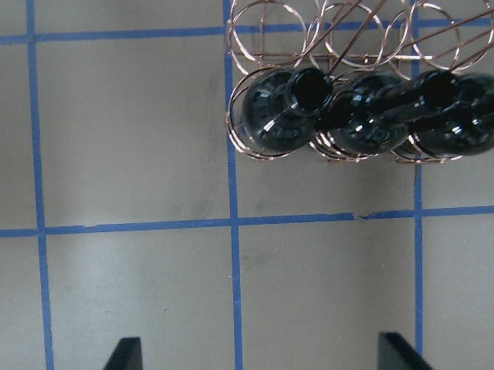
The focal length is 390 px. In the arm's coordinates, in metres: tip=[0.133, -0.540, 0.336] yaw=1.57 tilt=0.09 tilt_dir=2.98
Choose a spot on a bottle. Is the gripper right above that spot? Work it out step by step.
Bottle: at (287, 100)
Spot straight below the gripper: (235, 245)
Offset right in the picture: about 0.027 m
Offset up in the picture: about 0.121 m
Picture right, in the arm's axes = (cos(yaw), sin(yaw)) = (cos(1.57), sin(1.57)) = (0.001, 1.000)
Picture up, in the arm's axes = (-sin(yaw), cos(yaw)) = (-1.000, 0.001)
Move = offset right * picture right + offset up * picture up = 0.027 * (0.001, 1.000) + 0.121 * (-1.000, 0.001) = (-0.121, 0.027) m
Goal = tip + move = (0.133, -0.540) + (-0.121, 0.027) = (0.012, -0.513) m
Length of the move = sqrt((-0.121)^2 + 0.027^2) = 0.124 m
Lined up (within 0.02 m)? 0.124 >= 0.02, so no
